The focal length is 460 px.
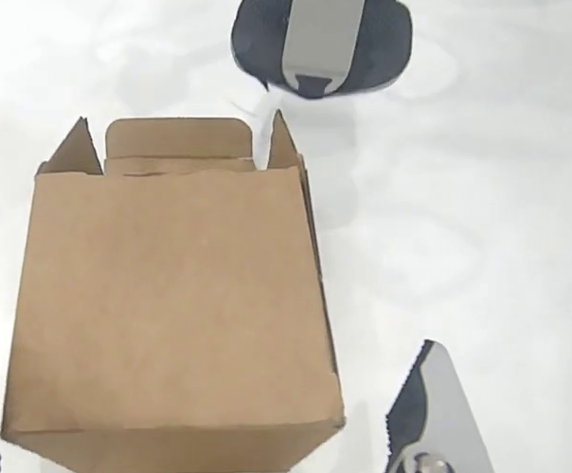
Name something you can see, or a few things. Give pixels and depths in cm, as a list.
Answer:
- carton (177, 296): 11.0 cm

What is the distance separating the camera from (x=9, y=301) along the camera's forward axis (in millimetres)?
185

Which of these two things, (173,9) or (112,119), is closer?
(112,119)

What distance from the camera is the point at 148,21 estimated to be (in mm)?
315

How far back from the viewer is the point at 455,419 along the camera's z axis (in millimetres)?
100

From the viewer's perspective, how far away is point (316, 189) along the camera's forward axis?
0.250 meters

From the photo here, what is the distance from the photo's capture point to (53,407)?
0.288 feet

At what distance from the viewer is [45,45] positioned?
0.291 metres

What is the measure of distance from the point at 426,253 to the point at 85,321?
0.582 feet

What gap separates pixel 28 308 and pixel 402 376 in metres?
0.154

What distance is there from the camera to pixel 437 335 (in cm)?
21.2

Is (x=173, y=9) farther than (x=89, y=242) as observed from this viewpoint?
Yes

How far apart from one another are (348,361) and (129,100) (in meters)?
0.193

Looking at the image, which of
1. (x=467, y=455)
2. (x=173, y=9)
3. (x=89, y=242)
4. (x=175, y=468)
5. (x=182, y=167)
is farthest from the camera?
(x=173, y=9)

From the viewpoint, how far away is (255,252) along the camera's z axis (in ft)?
0.401

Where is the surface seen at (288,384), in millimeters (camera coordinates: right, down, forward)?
(1, 33, 103)

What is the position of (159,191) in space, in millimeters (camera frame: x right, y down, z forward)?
(-36, -13, 130)

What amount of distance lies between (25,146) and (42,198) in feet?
0.473
